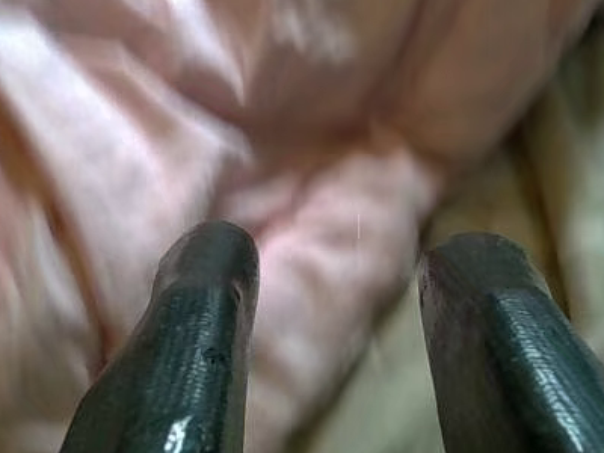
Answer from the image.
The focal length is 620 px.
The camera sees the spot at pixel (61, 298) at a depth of 161 mm.
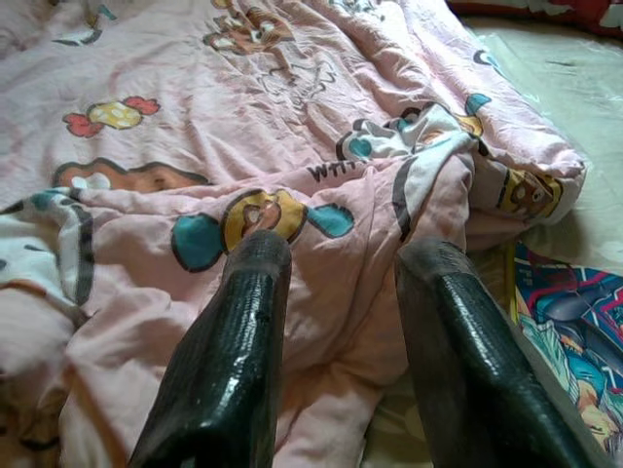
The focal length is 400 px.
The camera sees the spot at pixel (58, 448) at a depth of 239 mm.
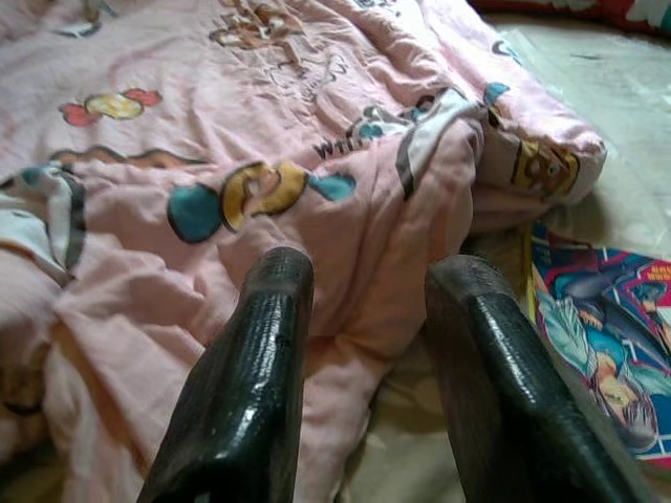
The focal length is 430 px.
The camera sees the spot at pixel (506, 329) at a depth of 66 mm.
